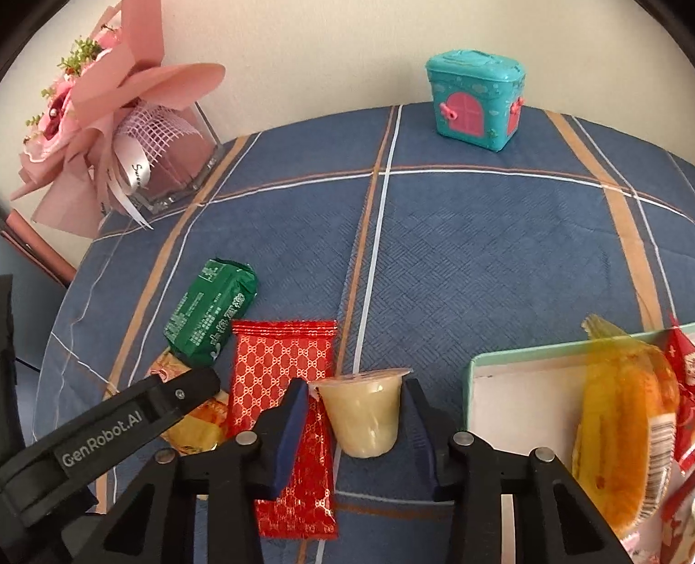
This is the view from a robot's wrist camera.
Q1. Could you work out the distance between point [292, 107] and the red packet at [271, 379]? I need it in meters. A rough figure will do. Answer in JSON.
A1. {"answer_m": 0.35}

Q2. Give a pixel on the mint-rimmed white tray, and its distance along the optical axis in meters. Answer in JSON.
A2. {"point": [488, 378], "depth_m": 0.12}

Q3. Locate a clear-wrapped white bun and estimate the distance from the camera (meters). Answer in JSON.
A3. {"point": null, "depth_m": null}

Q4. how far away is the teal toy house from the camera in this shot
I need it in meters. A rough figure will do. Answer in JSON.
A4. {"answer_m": 0.18}

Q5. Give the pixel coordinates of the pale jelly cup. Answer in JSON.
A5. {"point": [362, 411]}

